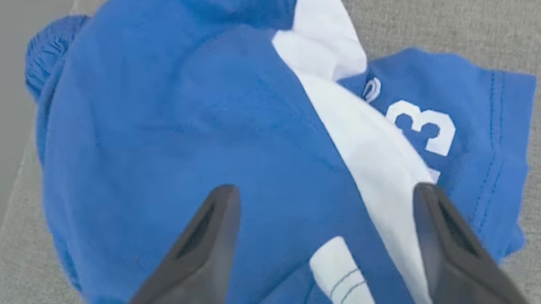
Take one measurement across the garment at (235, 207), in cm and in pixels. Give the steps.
Real size ≈ 20.3 cm
Endpoints: (73, 285), (515, 74)
Apparent size = √((515 − 73)² + (285 − 74)²) = 490 px
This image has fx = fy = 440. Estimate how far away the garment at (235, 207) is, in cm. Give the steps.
Distance = focal length × real size / apparent size = 440 × 20.3 / 490 = 18.2 cm
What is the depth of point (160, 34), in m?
0.179
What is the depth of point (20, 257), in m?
0.245
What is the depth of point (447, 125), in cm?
18.4
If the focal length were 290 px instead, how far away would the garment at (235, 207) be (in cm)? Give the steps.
Distance = focal length × real size / apparent size = 290 × 20.3 / 490 = 12.0 cm
